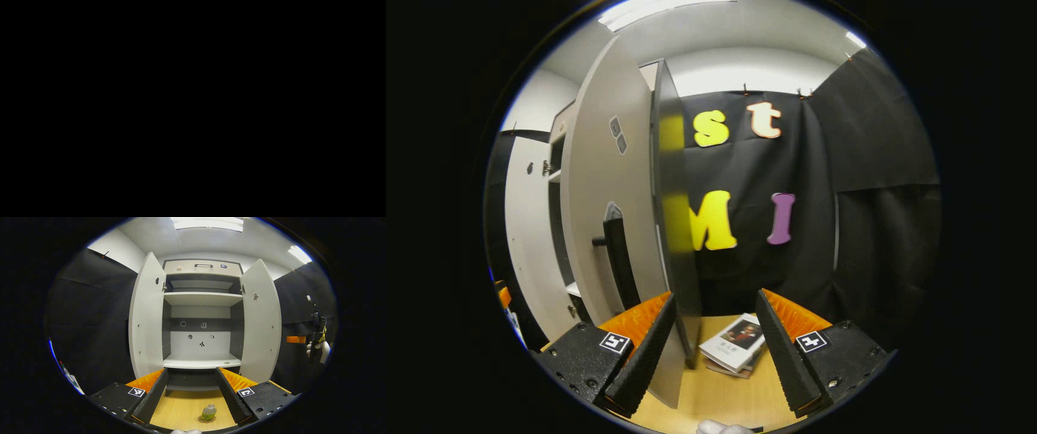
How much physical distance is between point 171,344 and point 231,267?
76.3 centimetres

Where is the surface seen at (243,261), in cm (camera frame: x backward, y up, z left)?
(-137.6, 157.1, -102.8)

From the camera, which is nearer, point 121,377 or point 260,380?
point 260,380

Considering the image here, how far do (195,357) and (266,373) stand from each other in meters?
0.473

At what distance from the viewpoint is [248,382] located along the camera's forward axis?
3.42 inches

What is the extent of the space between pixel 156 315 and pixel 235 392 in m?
0.441

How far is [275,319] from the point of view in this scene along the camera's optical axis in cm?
25.4

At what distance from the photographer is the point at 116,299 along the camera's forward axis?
68.9 cm

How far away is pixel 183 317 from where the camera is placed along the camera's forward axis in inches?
28.74

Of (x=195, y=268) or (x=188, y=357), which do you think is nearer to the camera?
(x=195, y=268)

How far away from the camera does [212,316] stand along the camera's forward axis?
28.94 inches

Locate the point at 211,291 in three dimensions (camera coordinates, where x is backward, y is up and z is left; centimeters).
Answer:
(-74.6, 34.0, -13.5)

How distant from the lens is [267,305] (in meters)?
0.287

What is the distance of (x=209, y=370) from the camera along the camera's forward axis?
0.721m

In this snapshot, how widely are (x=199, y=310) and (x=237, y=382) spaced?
26.69 inches

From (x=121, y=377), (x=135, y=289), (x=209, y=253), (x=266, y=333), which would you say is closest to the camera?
(x=135, y=289)

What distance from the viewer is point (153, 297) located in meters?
0.373

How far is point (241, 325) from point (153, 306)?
0.495 metres

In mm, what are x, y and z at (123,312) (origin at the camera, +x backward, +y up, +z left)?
(-824, 185, 756)

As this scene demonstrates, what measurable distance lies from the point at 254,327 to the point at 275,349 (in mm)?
182

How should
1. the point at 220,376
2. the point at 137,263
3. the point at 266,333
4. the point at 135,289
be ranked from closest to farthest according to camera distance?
1. the point at 220,376
2. the point at 135,289
3. the point at 266,333
4. the point at 137,263

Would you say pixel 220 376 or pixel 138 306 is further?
pixel 138 306

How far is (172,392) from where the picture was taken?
574 millimetres
